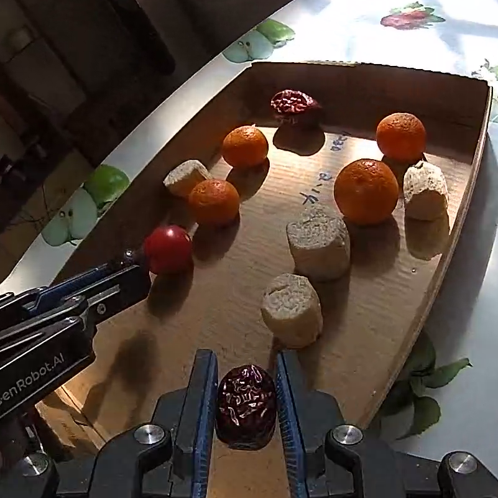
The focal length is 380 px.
1. For the wrinkled red date to end up at the tomato at (168, 249), does it shift right or left?
a) right
b) left
b
2. Is the tomato at (168, 249) more than 4.7 centimetres in width?
a) Yes
b) No
b
3. To reach the tomato at (168, 249), which is stationary, would the wrinkled red date move closer to the camera or farther from the camera?
a) farther
b) closer
a
4. To get to the wrinkled red date, does the tomato at (168, 249) need to travel up or down in the frame?
a) up
b) down
b
